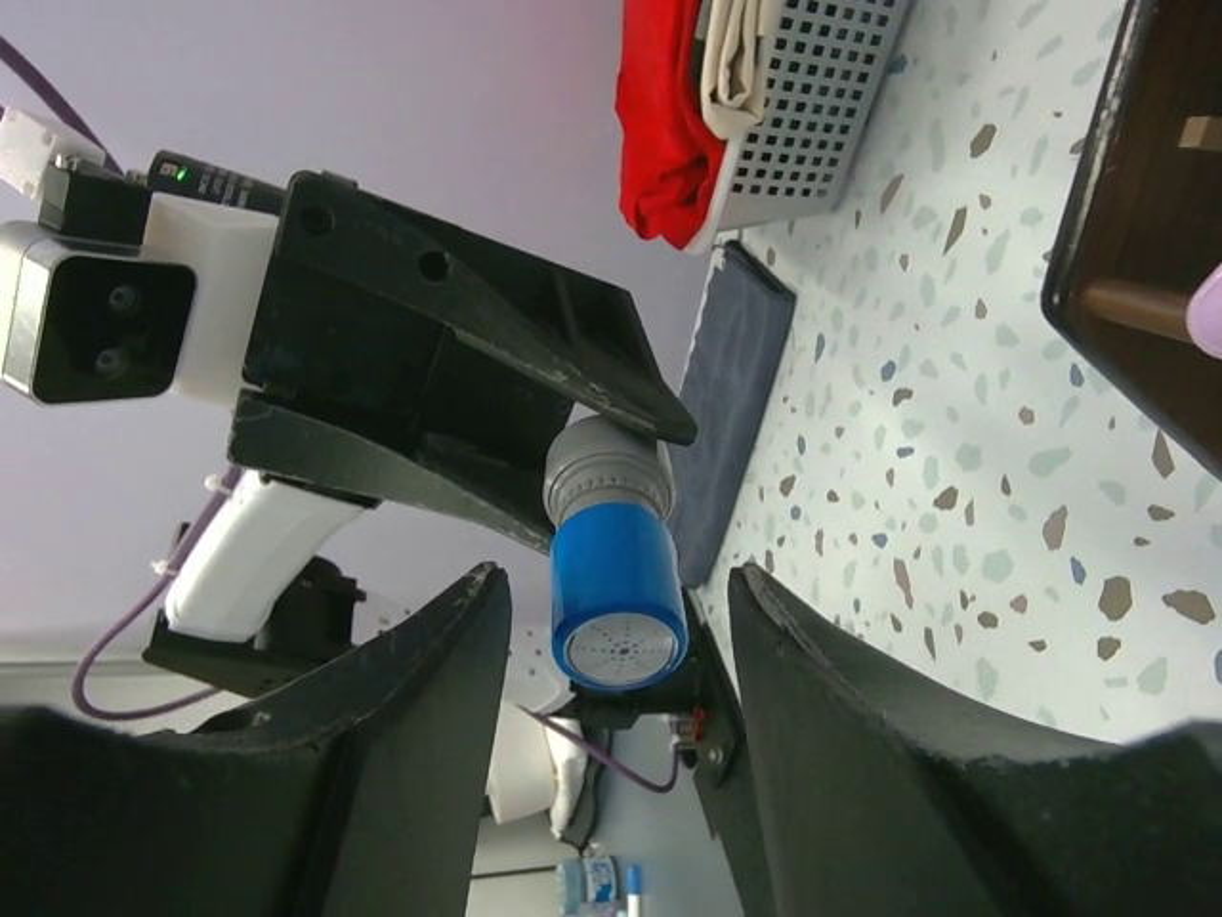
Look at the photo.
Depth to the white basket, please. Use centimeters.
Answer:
around 44 cm
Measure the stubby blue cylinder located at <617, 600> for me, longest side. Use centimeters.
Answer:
around 4 cm
